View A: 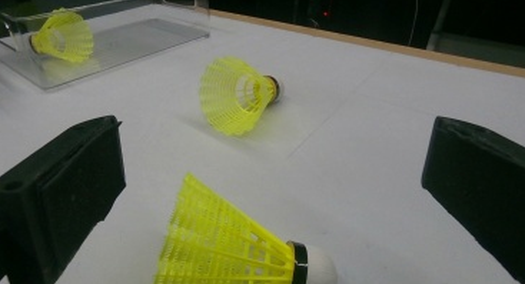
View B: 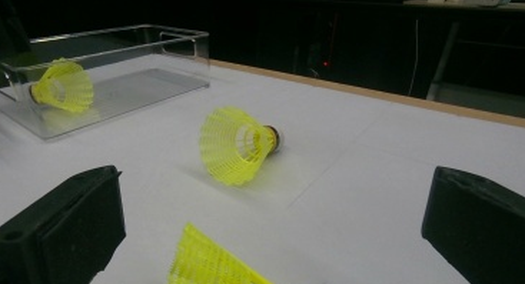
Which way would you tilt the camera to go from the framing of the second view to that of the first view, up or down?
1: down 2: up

1: down

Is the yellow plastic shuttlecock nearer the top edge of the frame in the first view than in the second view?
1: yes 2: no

1: yes

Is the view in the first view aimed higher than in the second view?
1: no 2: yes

1: no

